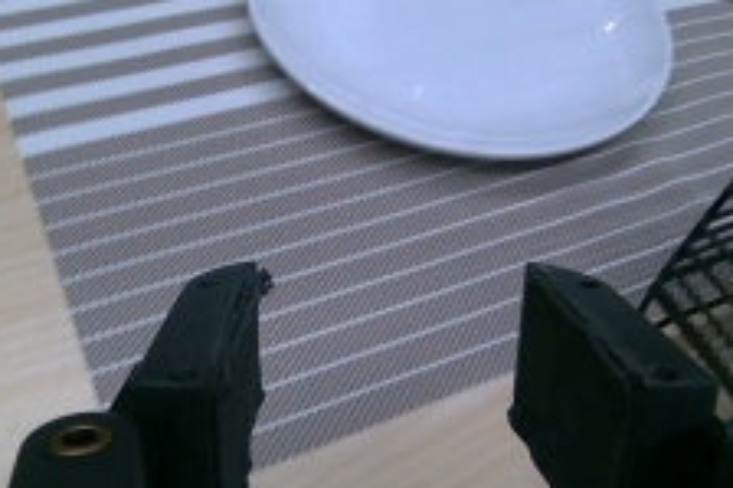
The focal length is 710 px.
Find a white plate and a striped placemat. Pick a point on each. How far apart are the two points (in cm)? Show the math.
White plate: at (463, 21), depth ≈ 34.6 cm
Striped placemat: at (197, 171), depth ≈ 28.4 cm
Difference across the image ≈ 14.4 cm
Depth difference = 34.6 − 28.4 = 6.2 cm
Straight-line distance = √(difference across the image² + depth difference²) = √(14.4² + 6.2²) = 15.7 cm
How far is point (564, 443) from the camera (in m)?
0.09
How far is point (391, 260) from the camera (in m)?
0.27
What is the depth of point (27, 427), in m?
0.22
